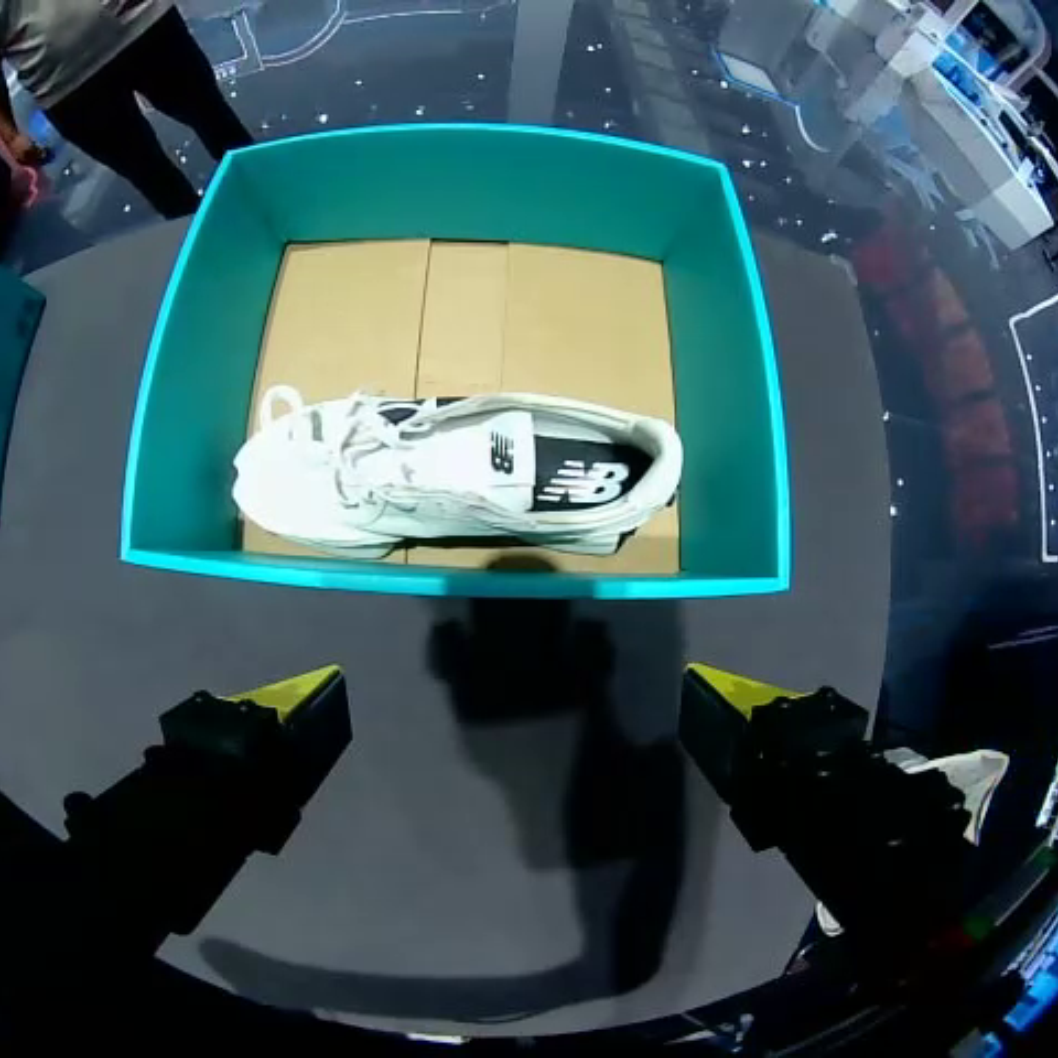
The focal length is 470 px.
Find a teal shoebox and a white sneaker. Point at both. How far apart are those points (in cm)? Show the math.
Teal shoebox: at (395, 181), depth ~ 28.6 cm
White sneaker: at (360, 474), depth ~ 25.6 cm
Gap across the image ~ 23.1 cm
Depth gap = 28.6 - 25.6 = 3.0 cm
Straight-line distance = sqrt(gap across the image**2 + depth gap**2) = sqrt(23.1**2 + 3.0**2) = 23.3 cm
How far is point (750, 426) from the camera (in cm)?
25.4
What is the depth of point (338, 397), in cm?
34.5
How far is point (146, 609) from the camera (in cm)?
31.8
